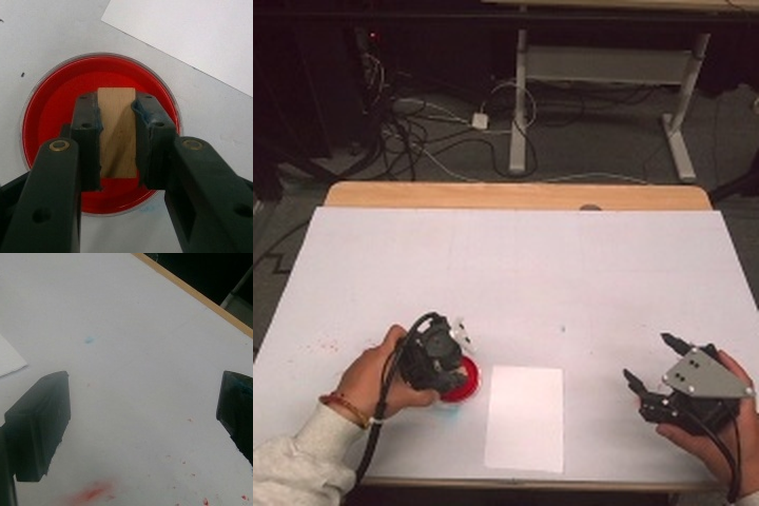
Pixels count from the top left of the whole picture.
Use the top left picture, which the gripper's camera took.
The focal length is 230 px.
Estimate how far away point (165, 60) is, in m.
0.123
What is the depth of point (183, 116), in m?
0.122
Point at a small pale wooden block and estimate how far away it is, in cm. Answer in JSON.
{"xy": [118, 131], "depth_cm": 10.0}
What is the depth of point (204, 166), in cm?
6.8
